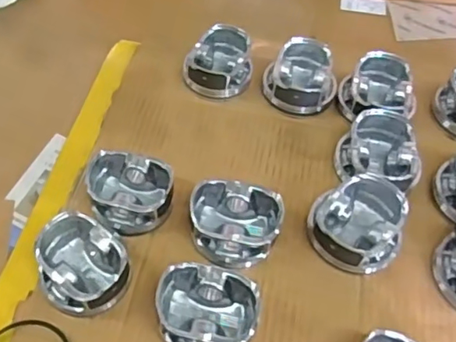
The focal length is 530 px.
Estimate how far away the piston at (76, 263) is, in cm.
48.9
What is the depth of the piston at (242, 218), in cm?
51.1
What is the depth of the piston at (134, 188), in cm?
53.9
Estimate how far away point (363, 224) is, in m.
0.481
